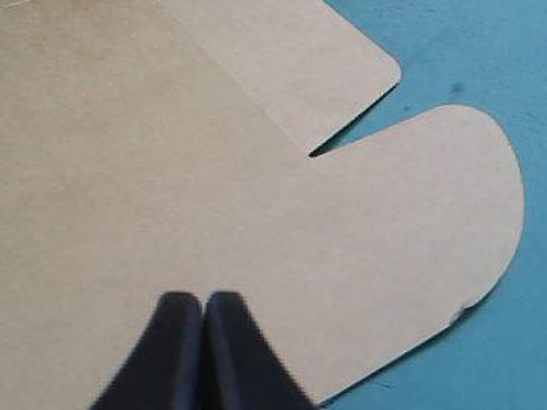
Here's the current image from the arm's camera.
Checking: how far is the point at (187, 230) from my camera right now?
12.9 in
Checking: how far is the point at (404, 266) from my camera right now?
13.3 in
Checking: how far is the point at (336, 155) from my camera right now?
14.8 in
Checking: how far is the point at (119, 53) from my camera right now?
15.6 in
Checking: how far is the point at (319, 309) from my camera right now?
12.3 in
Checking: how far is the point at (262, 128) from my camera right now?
14.9 in
